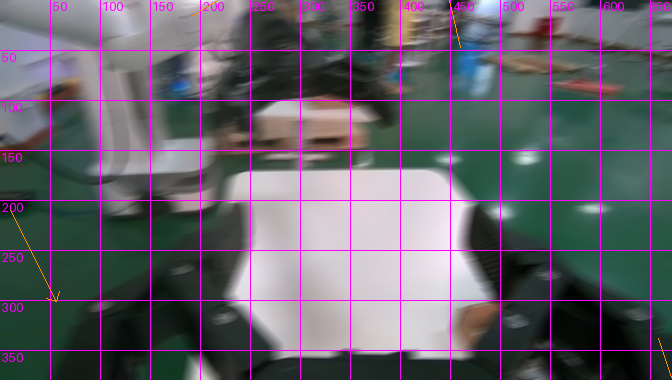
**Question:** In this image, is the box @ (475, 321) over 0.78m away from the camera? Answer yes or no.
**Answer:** no

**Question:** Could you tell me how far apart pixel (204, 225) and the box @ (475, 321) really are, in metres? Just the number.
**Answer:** 1.622

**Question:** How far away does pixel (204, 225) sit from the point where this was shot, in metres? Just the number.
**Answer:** 1.840

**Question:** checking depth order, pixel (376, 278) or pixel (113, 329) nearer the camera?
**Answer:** pixel (113, 329)

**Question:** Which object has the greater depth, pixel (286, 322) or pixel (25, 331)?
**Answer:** pixel (25, 331)

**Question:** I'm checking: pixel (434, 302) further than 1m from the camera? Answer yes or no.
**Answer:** no

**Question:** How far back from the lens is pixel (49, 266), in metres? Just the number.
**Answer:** 1.562

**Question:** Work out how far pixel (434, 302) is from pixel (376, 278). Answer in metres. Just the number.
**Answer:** 0.105

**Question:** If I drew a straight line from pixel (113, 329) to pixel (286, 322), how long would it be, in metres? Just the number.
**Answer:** 0.480

